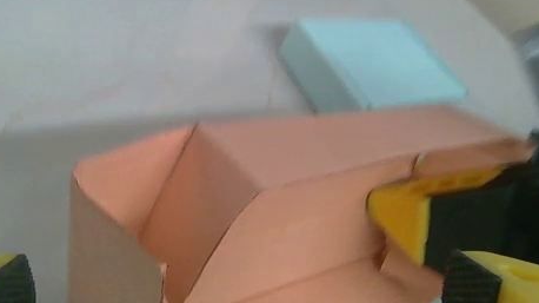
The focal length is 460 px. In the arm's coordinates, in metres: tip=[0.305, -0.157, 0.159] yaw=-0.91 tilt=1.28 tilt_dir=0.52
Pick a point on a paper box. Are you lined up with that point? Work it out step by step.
Paper box: pixel (226, 258)
Where the gripper would land if lowered vertically: below the image
Offset right in the image ≈ 0.034 m
Offset up in the image ≈ 0.053 m
Image right, in the arm's axes = (cos(yaw), sin(yaw)) = (cos(-0.91), sin(-0.91)) = (0.614, -0.790)
Image up, in the arm's axes = (-sin(yaw), cos(yaw)) = (0.790, 0.614)
Move = offset right × image right + offset up × image up = 0.034 × (0.614, -0.790) + 0.053 × (0.790, 0.614) = (0.063, 0.006) m
Target = tip + move = (0.305, -0.157) + (0.063, 0.006) = (0.368, -0.151) m
Length of the move = √(0.063² + 0.006²) = 0.063 m
Lined up (within 0.02 m)? 0.063 ≥ 0.02, so no
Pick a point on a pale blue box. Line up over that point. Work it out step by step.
Pale blue box: pixel (352, 64)
Where the gripper would land if lowered vertically: below the image
Offset right in the image ≈ 0.148 m
Offset up in the image ≈ 0.251 m
Image right, in the arm's axes = (cos(yaw), sin(yaw)) = (cos(-0.91), sin(-0.91)) = (0.614, -0.790)
Image up, in the arm's axes = (-sin(yaw), cos(yaw)) = (0.790, 0.614)
Move = offset right × image right + offset up × image up = 0.148 × (0.614, -0.790) + 0.251 × (0.790, 0.614) = (0.289, 0.037) m
Target = tip + move = (0.305, -0.157) + (0.289, 0.037) = (0.594, -0.120) m
Length of the move = √(0.289² + 0.037²) = 0.291 m
Lined up already (within 0.02 m)? 0.291 ≥ 0.02, so no
